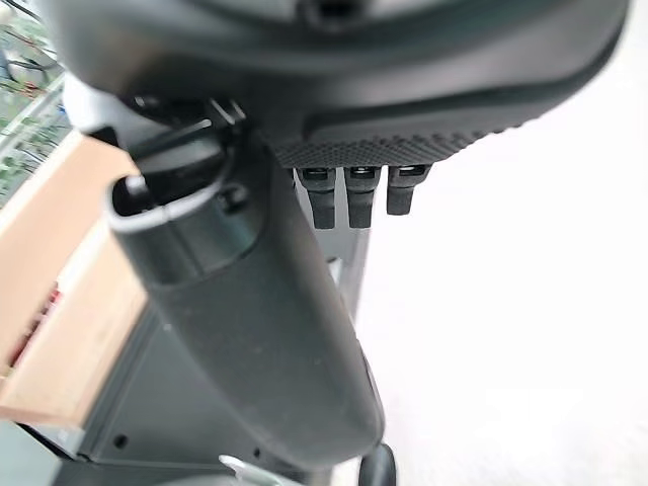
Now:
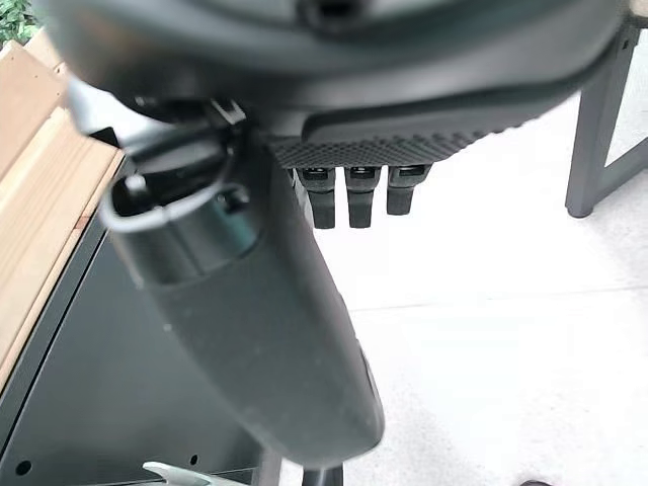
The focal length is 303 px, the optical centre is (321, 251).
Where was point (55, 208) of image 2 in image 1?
hidden
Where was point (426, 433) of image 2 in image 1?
[496, 459]
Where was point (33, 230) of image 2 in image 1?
hidden
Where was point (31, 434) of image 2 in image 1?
[133, 415]
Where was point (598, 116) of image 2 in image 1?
out of view
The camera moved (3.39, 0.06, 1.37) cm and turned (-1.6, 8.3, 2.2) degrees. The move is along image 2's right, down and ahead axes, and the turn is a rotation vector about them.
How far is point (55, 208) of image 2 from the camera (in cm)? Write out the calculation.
In image 1: hidden, so can't triangulate
Estimated depth ≈ 32.0 cm
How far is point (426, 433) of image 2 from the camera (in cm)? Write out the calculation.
In image 1: (496, 459)
Lens distortion: small
Corrected for the turn = (496, 459) rotated by (1.6, -8.3, -2.2) degrees = (446, 428)
Parallax in x = 446 - 426 = 20 px
Pixels from centre = 446 - 321 = 125 px
Depth = (focal length × move right - pixels from centre × move ahead) / parallax = (303 × 3.39 - 125 × 1.37) / 20 = (1027.17 - 171.25) / 20 = 855.92 / 20 = 42.8 cm
